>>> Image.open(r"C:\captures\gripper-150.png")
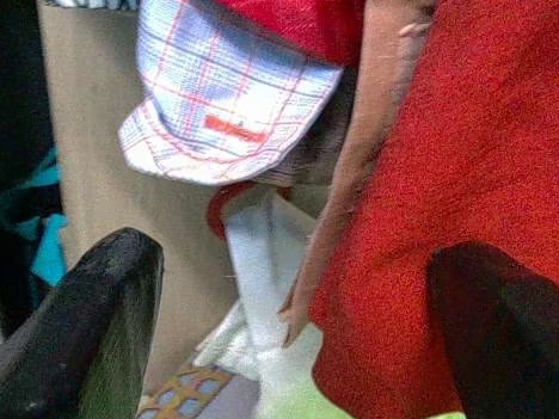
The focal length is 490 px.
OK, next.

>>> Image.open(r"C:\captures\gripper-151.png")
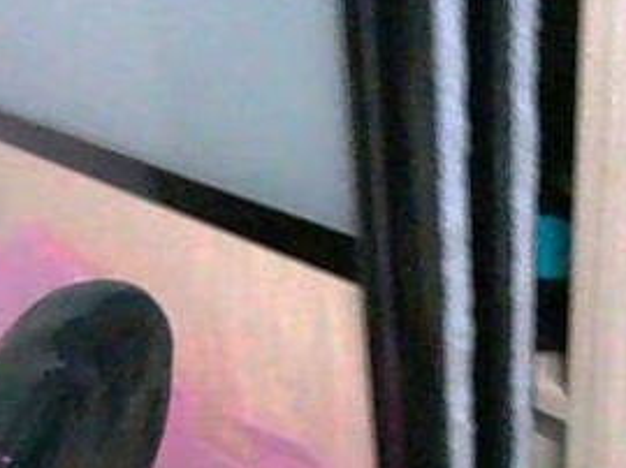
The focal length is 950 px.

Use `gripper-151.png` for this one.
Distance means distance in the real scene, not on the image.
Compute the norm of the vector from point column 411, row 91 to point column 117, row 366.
Roughly 253 millimeters in a straight line.
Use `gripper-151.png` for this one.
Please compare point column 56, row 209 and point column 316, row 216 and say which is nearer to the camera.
Pretty sure it's point column 316, row 216.
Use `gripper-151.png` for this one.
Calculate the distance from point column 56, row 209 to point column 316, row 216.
I get 234 millimeters.
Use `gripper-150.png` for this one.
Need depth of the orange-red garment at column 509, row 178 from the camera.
That's 98 millimeters.
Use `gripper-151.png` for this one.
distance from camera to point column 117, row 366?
Somewhere near 82 millimeters.
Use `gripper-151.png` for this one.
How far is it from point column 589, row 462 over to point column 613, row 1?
About 249 millimeters, straight-line.
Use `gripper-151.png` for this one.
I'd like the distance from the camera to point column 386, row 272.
360 millimeters, roughly.
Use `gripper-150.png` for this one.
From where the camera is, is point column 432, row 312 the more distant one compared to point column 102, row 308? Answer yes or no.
yes
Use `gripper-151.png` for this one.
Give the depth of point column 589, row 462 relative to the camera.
I'd estimate 505 millimeters.
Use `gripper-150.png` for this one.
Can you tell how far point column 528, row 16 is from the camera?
About 79 millimeters from the camera.
